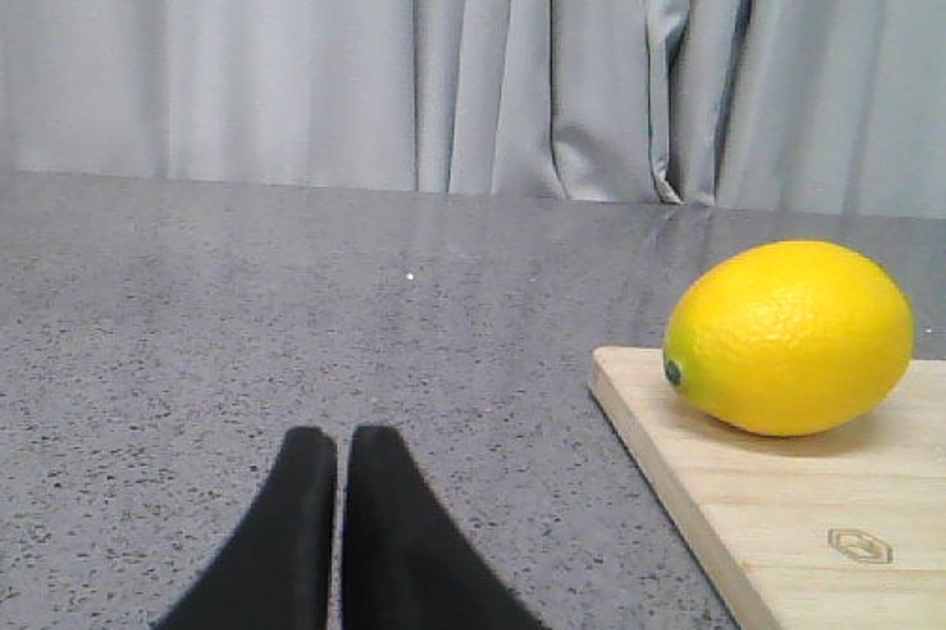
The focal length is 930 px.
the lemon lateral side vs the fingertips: right
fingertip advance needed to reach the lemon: 0.173 m
